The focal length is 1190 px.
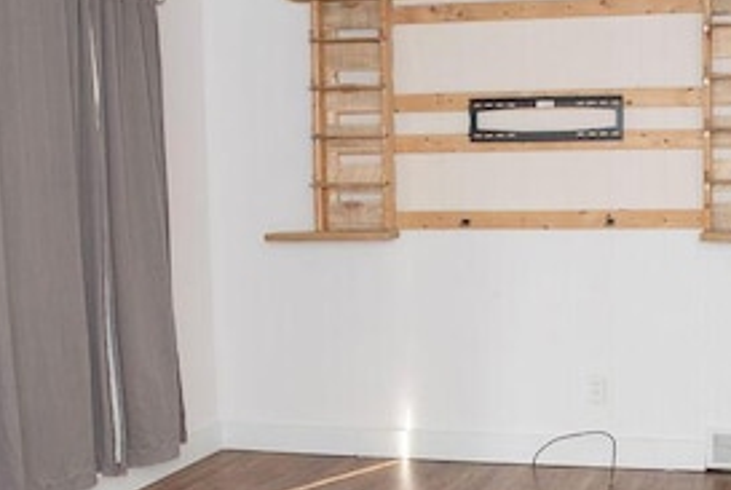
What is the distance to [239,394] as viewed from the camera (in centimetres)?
616

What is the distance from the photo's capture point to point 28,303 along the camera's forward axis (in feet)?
15.4

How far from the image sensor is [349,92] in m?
5.79

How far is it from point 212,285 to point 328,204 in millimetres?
762

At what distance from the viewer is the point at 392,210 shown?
18.8 ft

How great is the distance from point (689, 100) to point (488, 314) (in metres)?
1.37

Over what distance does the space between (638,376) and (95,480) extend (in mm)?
2411

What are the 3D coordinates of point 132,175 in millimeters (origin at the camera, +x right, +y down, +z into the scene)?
(-987, -295, 5339)

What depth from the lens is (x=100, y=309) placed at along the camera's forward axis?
5102mm

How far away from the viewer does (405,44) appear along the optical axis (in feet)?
18.7

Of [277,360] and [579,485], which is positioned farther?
[277,360]

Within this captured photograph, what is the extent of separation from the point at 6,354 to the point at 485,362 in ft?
7.16

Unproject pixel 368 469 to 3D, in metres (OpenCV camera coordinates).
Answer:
(0.02, 1.06, 5.62)

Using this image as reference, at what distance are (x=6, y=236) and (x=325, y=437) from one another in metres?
2.00

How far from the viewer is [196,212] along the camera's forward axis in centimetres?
603

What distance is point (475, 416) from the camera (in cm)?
568

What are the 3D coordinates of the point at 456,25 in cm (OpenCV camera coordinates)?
(43, -103, 560)

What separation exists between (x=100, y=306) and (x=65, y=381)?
385 millimetres

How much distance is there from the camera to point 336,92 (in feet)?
19.1
